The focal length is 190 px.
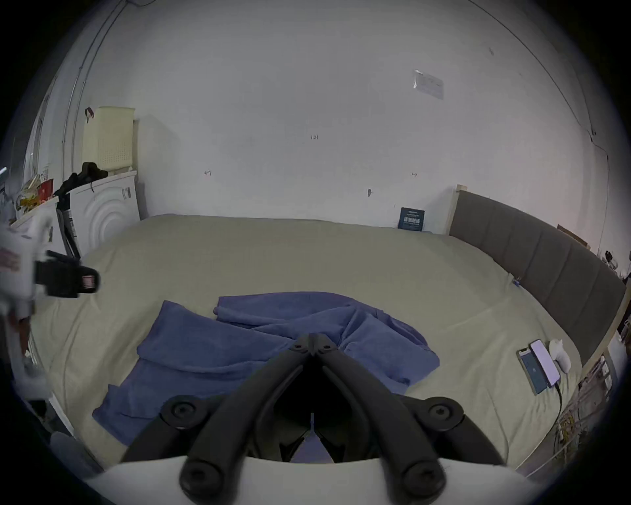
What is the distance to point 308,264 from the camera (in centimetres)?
56.3

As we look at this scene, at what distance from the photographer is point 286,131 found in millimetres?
874

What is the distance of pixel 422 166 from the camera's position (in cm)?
93.3

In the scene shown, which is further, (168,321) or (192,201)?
(192,201)

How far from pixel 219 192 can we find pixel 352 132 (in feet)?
2.79

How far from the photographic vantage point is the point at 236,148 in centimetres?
90.6

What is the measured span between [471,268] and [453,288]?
0.23 meters

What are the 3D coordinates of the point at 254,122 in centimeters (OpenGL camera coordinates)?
(-34.4, 73.2, -84.5)

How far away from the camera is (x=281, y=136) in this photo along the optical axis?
0.89 metres

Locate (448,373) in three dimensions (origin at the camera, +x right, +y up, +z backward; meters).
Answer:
(0.245, -0.223, -0.240)

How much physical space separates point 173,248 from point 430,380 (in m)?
0.85

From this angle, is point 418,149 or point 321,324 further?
point 418,149

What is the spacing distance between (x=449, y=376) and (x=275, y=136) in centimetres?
117.8

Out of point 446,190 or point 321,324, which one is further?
point 446,190

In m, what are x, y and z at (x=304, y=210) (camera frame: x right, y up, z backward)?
(-0.067, 0.248, -1.065)

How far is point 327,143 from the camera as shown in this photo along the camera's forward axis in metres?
0.90

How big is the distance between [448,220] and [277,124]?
3.972 feet

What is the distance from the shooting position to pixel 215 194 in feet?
3.34

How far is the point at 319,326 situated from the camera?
0.31m

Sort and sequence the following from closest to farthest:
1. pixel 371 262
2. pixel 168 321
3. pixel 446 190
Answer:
pixel 168 321, pixel 371 262, pixel 446 190

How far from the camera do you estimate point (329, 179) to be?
0.99 m

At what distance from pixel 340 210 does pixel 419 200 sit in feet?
1.69

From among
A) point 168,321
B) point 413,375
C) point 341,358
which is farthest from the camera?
point 168,321
